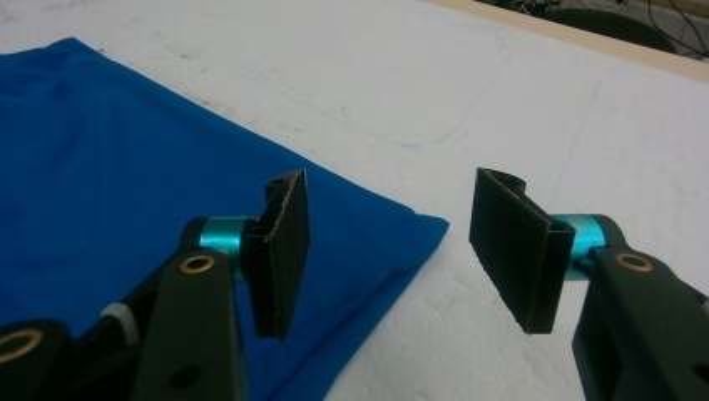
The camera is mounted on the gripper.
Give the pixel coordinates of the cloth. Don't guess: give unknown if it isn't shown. <101, 167>
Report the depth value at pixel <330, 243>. 179mm.
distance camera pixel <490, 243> 100mm.
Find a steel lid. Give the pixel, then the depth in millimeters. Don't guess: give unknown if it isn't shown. unknown
